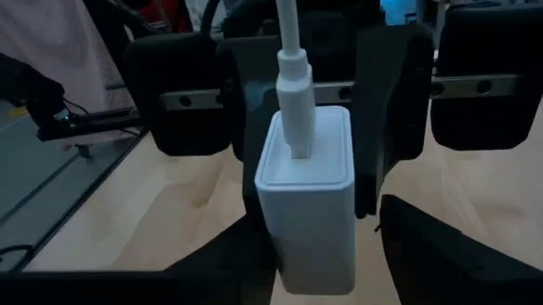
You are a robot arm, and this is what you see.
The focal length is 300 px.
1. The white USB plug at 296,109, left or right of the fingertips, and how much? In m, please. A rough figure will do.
My estimate is 0.01m left.
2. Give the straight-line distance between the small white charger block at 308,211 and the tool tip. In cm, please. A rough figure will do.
The gap is 4cm.
